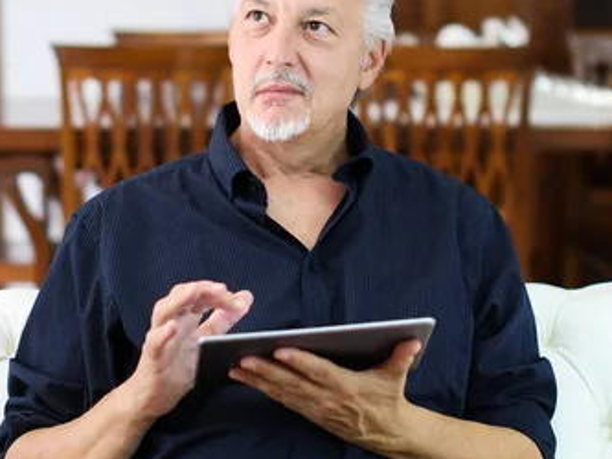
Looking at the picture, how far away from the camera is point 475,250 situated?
172 centimetres

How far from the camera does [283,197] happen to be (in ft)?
5.83

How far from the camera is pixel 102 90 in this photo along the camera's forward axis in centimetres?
336

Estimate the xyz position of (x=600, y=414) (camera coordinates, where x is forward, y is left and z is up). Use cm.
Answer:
(189, -35, -22)

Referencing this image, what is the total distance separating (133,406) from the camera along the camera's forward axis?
5.06ft

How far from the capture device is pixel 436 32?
5.51 meters

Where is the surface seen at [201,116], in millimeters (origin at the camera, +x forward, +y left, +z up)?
(3414, 225, 243)

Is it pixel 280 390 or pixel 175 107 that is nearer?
pixel 280 390

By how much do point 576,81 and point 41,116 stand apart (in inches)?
70.1

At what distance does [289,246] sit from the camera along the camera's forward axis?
1663 mm

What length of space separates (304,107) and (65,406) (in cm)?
41

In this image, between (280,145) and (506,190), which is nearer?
(280,145)

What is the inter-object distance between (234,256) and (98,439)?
0.78 ft

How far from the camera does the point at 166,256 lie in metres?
1.67

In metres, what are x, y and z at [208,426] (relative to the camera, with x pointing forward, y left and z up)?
(1.63, 0.10, -0.20)

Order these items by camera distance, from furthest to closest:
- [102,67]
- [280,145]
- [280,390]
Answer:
[102,67] → [280,145] → [280,390]

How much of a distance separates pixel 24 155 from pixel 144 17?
6.14 ft

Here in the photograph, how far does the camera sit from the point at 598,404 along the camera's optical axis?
1887mm

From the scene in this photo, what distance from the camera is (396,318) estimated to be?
166 cm

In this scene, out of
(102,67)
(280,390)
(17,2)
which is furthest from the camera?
(17,2)

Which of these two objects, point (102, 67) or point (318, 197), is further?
point (102, 67)

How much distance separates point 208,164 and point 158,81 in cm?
165

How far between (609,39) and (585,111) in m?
1.41
